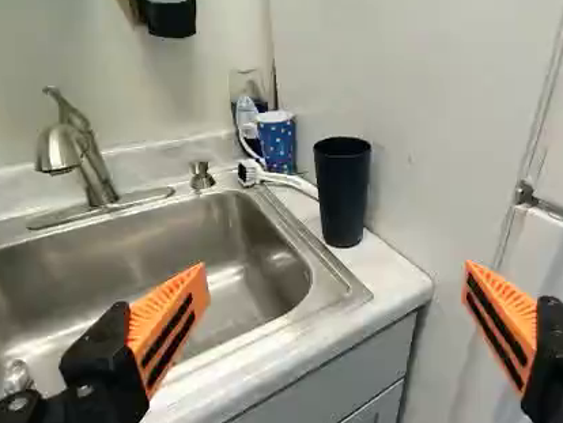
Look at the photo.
Query: By what amount is the sink seen at x=157, y=240 deeper than the black cup seen at x=344, y=191 (cm)? Just the number.
Result: 26.2
Query: How far away from the viewer does the spot at pixel x=514, y=227 sit (cm)? Just the number.
Result: 30.8
Query: Which of the two, the metal faucet seen at x=90, y=167 or the spot at pixel x=446, y=337, is further from the camera?
Result: metal faucet seen at x=90, y=167
Query: What's the extra depth of the spot at pixel x=434, y=350 beyond the spot at pixel x=324, y=340 (cm)? Just the number.
Result: 8.7
Query: Which would the camera see as farther away: the spot at pixel x=144, y=112 or the spot at pixel x=450, y=351?
Result: spot at pixel x=144, y=112
Query: depth of the spot at pixel x=147, y=199
In cm, please. Just the number.
Result: 72.6
